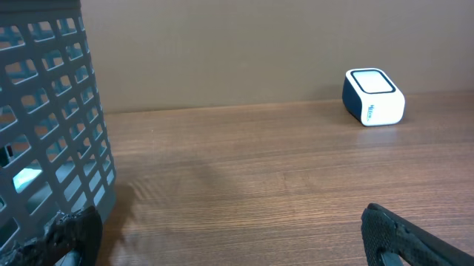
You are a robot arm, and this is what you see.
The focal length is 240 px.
> Fingertips to the plastic basket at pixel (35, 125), what's the distance?
roughly 18.1 centimeters
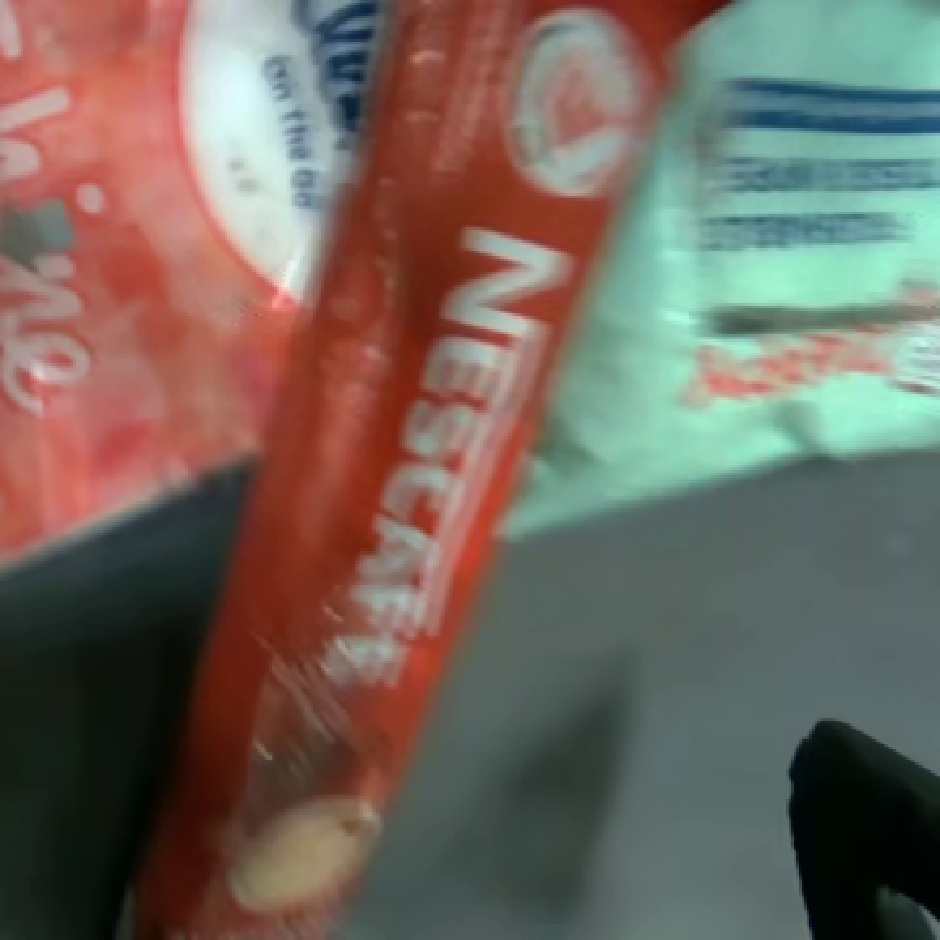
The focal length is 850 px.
> Fingertips to the pale green pack, what's the distance?
roughly 9.4 centimeters
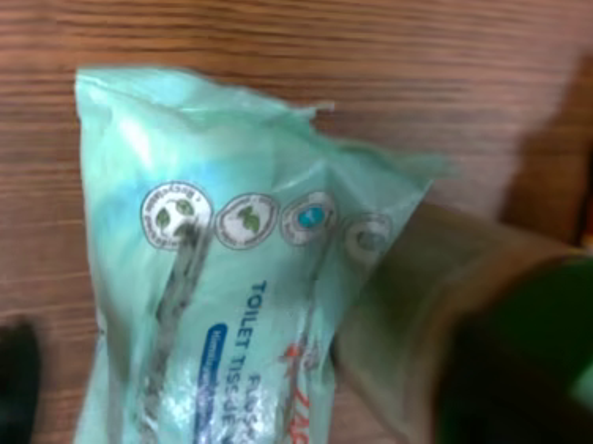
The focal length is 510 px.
> Fingertips to the pale green pack, what's the distance?
roughly 4.3 centimeters
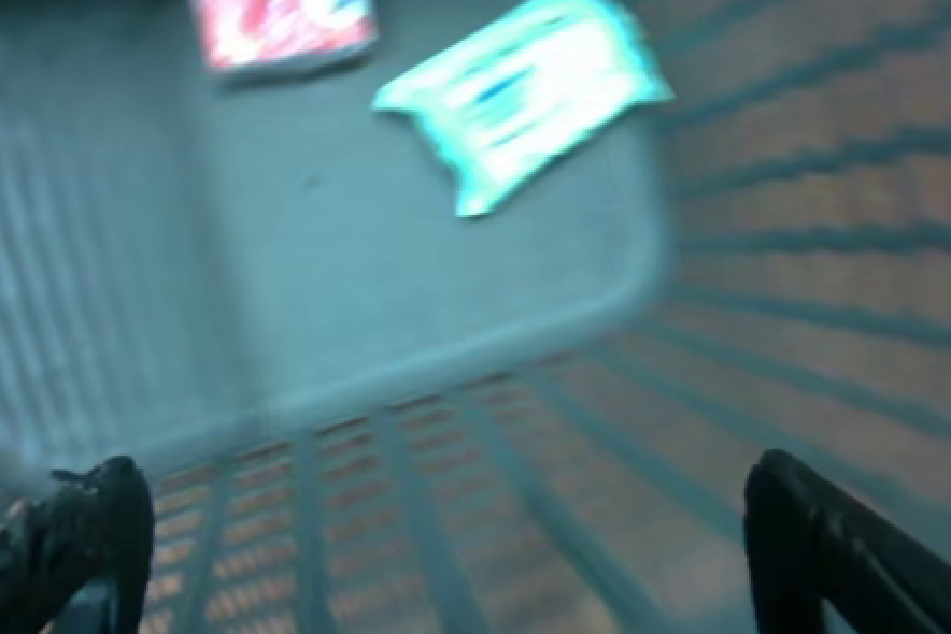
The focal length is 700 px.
> Fingertips to the pale green pack, what's the distance?
roughly 26.8 centimeters
